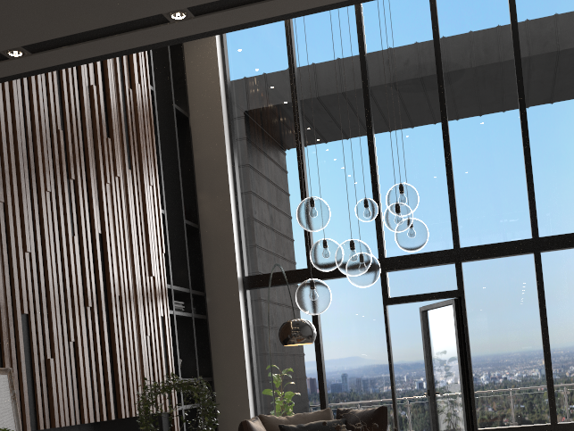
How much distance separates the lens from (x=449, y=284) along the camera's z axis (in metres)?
8.92

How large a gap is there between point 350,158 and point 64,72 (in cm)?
378

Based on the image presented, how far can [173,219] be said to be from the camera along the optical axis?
9.19m

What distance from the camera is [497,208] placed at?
8.92 metres

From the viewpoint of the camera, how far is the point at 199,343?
30.5 feet

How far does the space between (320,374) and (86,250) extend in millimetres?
3581

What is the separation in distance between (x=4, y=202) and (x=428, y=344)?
18.3ft

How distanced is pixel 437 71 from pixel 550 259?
2476mm

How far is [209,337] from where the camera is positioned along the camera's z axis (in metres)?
9.29

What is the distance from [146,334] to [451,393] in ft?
12.3

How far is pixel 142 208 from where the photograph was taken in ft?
25.4

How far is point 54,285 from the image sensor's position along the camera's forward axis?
6011 millimetres

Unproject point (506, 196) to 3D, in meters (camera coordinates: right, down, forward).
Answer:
(2.46, -0.20, 8.92)

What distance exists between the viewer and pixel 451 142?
921 cm

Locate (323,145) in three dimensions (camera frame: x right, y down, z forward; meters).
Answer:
(0.44, -0.82, 9.64)

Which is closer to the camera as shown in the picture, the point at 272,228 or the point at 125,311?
the point at 125,311

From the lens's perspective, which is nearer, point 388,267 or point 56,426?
point 56,426

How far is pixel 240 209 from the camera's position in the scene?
974cm

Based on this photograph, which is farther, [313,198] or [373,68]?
[373,68]

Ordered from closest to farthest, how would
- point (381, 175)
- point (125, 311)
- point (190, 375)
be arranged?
point (125, 311), point (190, 375), point (381, 175)

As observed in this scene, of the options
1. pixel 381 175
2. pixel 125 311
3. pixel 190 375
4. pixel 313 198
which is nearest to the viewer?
pixel 313 198

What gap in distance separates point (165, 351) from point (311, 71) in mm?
3984

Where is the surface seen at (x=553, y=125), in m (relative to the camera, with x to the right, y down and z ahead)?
(2.94, -0.97, 8.92)
